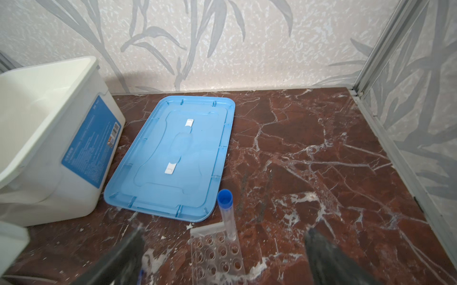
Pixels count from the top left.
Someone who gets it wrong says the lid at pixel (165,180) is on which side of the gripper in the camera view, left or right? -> right
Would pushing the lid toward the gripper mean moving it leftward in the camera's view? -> no
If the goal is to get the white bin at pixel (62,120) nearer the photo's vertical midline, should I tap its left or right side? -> left
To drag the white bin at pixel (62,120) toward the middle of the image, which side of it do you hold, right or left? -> right
